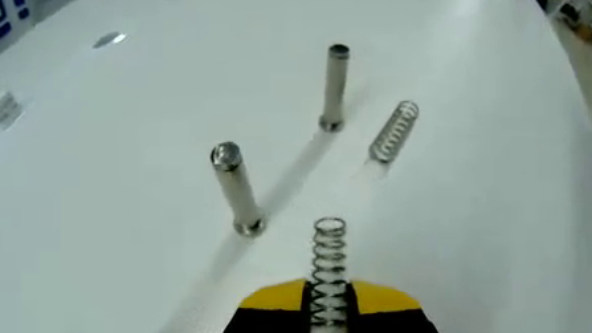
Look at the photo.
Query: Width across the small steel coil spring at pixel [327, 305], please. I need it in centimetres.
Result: 1.6 cm
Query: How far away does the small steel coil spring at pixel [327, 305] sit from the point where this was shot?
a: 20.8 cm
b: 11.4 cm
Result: b: 11.4 cm
